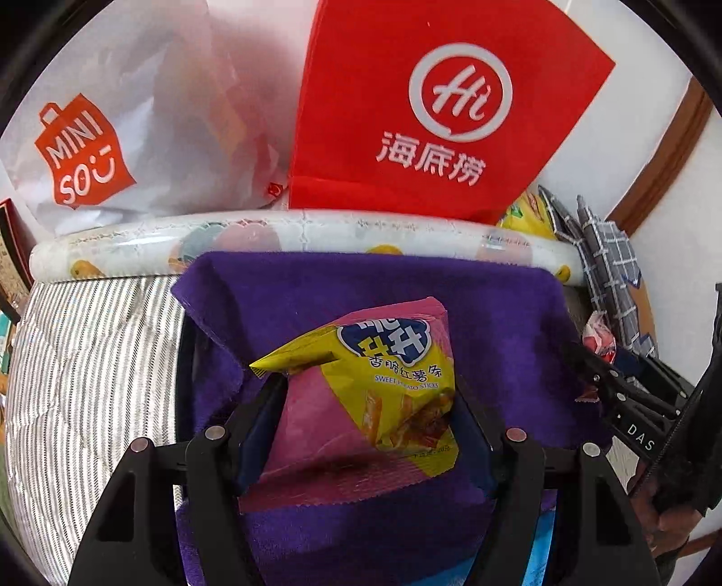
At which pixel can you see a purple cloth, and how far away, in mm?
[361, 289], 206 mm

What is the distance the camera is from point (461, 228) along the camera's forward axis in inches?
8.82

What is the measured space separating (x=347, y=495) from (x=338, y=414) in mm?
37

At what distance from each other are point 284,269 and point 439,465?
150 mm

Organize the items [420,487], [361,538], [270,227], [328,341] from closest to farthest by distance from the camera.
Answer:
1. [328,341]
2. [361,538]
3. [420,487]
4. [270,227]

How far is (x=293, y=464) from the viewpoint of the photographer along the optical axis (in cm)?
7.7

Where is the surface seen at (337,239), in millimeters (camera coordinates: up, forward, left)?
(47, 188, 20)

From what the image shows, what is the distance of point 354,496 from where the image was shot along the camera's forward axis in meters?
0.088

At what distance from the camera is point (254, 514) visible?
4.55 inches

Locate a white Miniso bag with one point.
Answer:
(118,126)

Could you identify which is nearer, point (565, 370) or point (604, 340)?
point (604, 340)

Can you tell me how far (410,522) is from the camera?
13.2 centimetres

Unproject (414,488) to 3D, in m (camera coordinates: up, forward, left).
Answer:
(-0.114, 0.146, -0.030)

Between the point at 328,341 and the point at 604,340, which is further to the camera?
the point at 604,340

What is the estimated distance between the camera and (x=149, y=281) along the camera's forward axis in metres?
0.174

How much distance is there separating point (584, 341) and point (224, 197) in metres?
0.292

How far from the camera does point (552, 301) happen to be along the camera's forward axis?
0.249 meters

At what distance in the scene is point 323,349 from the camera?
0.094 meters

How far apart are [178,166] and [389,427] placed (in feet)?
0.646
